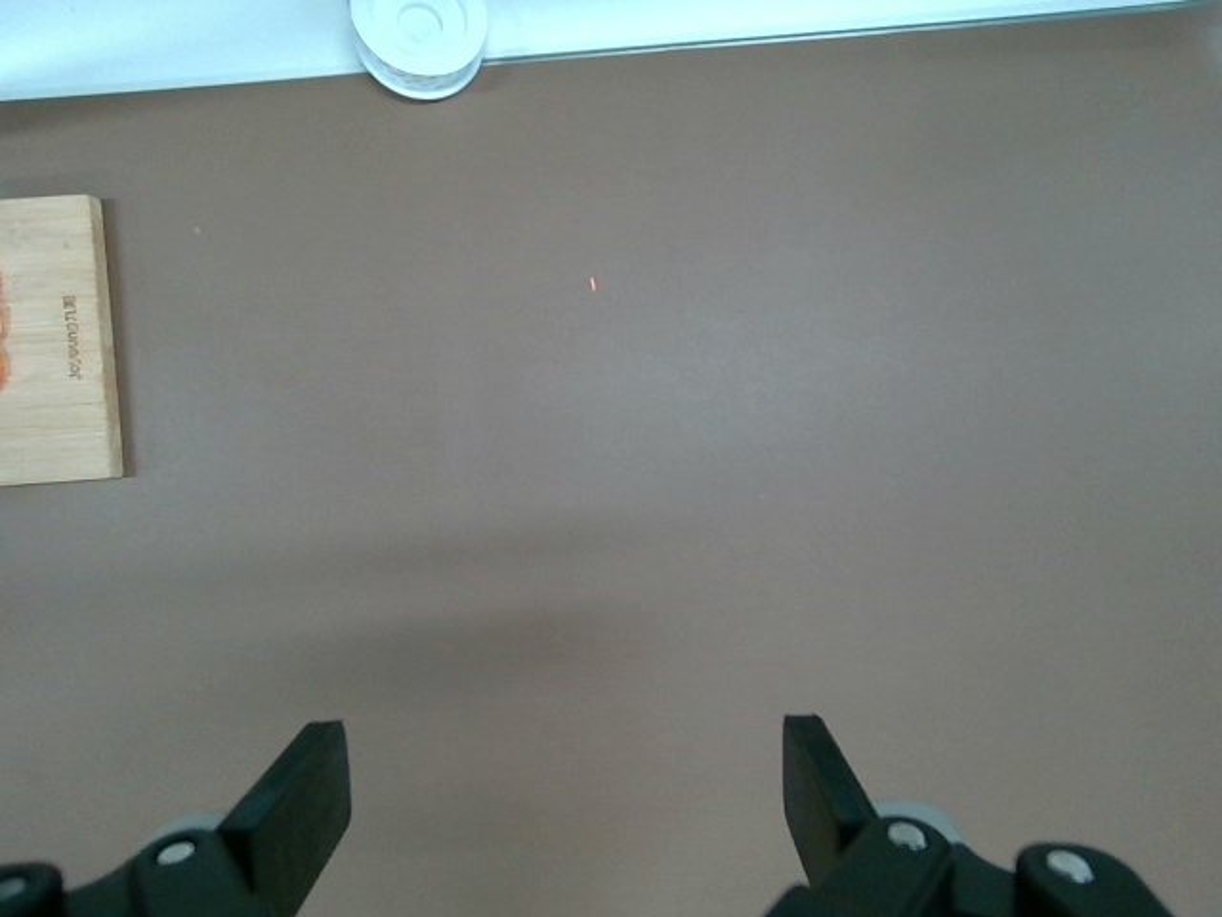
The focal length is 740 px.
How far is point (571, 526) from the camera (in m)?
0.634
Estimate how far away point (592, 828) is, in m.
0.640
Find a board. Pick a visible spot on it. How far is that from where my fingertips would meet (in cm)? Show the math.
Where the fingertips would meet: at (567, 730), depth ≈ 16.4 cm
Board: at (58, 339), depth ≈ 61.5 cm
Ahead = object depth − fingertip depth = 61.5 − 16.4 = 45.1 cm
Right of the fingertips ≈ -45.8 cm
Down from the fingertips ≈ -16.3 cm
Total distance = √(ahead² + right² + down²) = √(45.1² + (-45.8)² + (-16.3)²) = 66.3 cm
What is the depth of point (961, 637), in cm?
63.5
